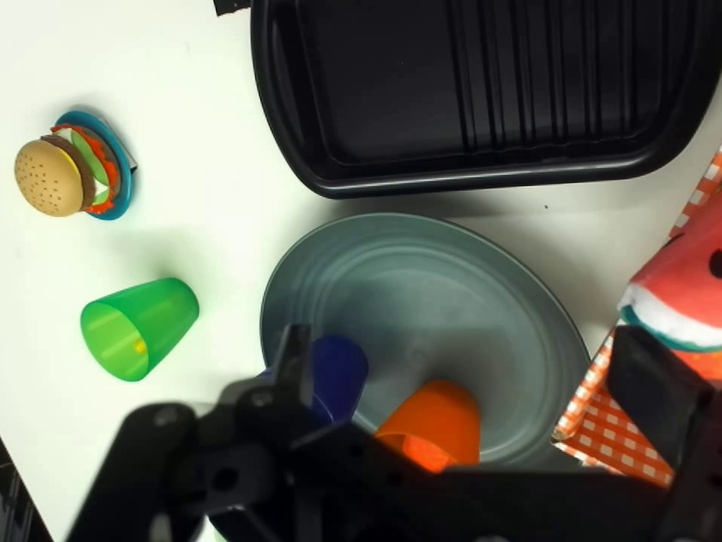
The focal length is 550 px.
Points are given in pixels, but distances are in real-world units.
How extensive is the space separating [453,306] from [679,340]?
21.4 cm

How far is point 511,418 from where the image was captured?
41.0 centimetres

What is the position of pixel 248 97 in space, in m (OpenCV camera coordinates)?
(-0.083, -0.128, 0.405)

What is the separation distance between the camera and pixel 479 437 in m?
0.39

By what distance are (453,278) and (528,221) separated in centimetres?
6.5

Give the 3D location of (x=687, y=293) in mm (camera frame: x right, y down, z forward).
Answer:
(103, 7, 176)

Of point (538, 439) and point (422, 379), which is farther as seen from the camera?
point (422, 379)

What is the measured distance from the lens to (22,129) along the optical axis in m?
0.53

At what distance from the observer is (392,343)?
43.1 cm

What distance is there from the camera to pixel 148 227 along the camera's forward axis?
50.8 centimetres

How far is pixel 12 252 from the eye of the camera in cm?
62.0

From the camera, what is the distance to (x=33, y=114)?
0.51 meters

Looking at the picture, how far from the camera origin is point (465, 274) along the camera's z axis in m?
0.38

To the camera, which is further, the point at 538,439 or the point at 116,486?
the point at 538,439

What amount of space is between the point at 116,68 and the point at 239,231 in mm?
164

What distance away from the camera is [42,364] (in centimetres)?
69.8

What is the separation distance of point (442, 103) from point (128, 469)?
0.990 ft

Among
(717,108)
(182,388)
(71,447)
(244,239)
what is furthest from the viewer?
(71,447)

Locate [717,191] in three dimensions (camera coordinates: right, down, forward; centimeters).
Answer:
(12.9, -2.9, 20.3)

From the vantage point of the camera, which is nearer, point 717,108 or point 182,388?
point 717,108

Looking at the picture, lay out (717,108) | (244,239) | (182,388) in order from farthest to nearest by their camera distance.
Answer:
(182,388) > (244,239) > (717,108)

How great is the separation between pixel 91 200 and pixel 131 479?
439mm

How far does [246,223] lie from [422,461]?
0.23 metres
